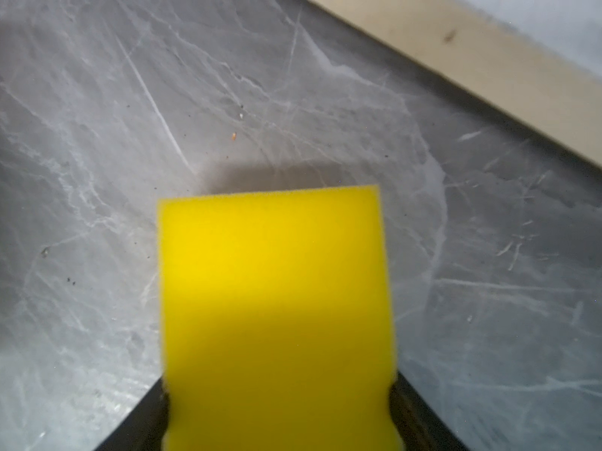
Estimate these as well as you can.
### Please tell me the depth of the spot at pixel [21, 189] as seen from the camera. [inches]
3.8

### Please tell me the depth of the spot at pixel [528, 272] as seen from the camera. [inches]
4.7

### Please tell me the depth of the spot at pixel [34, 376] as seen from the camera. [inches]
3.6

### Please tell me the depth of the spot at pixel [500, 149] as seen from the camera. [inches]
4.8

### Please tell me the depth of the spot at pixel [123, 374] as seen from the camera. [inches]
3.8

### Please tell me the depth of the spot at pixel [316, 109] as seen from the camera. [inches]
4.5

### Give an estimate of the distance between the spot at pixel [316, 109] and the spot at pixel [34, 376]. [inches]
6.0

